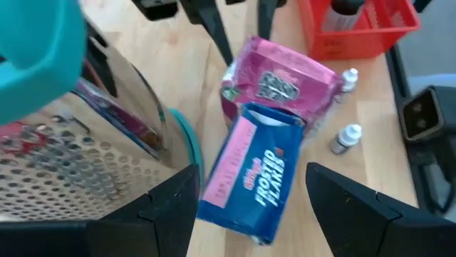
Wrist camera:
Estimate where the bottle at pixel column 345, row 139 is relative to the camera in 3D, returning x, y, z in centimetres with axes x right, y down, z forward. Answer: (11.0, 0.8, 21.7)
